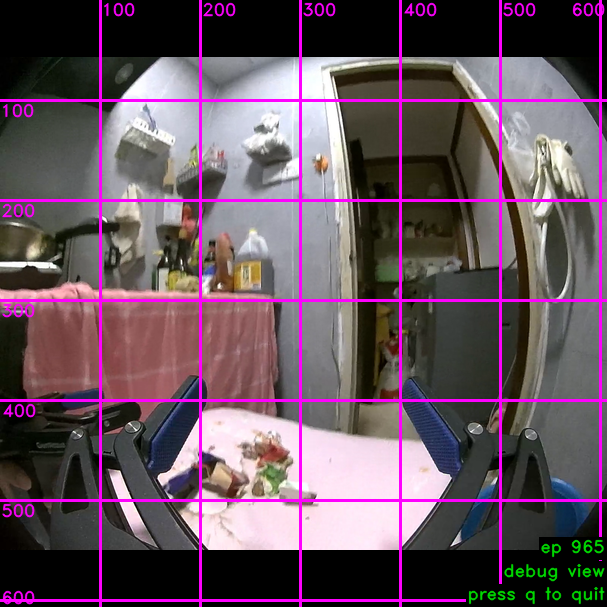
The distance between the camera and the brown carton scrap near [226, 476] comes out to nineteen centimetres.
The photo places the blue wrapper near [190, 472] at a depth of nineteen centimetres.
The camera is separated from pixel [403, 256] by one hundred eighty-three centimetres.
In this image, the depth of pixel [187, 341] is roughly forty-three centimetres.
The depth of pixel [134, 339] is thirty-two centimetres.
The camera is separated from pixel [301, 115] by seventy-seven centimetres.
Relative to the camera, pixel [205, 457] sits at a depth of twenty-three centimetres.
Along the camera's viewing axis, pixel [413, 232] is one hundred seventy-eight centimetres out.
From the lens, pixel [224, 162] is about eighty-nine centimetres away.
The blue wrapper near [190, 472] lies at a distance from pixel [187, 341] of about twenty-nine centimetres.
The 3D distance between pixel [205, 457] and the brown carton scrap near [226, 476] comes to five centimetres.
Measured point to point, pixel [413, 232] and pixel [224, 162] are one hundred sixty centimetres apart.
